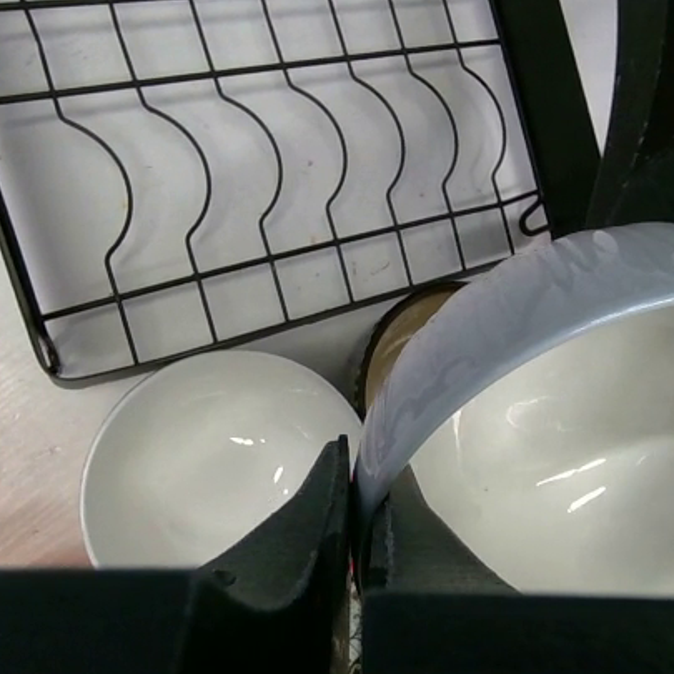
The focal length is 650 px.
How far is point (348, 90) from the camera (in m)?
0.340
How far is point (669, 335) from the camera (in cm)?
14.0
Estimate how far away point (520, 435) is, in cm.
16.1
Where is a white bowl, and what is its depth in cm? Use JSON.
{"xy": [218, 438], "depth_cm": 32.1}
